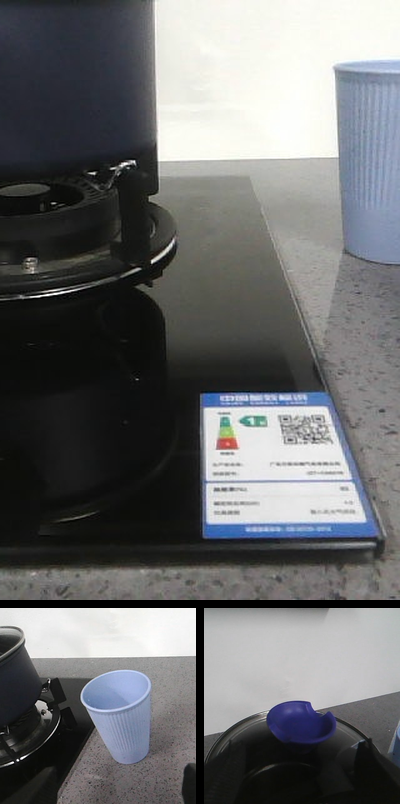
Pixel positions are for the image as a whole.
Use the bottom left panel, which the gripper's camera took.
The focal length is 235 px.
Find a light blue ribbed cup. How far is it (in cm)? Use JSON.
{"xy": [119, 716], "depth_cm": 24.5}
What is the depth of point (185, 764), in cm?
30.3
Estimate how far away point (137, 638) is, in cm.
51.6
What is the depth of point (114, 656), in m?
0.563
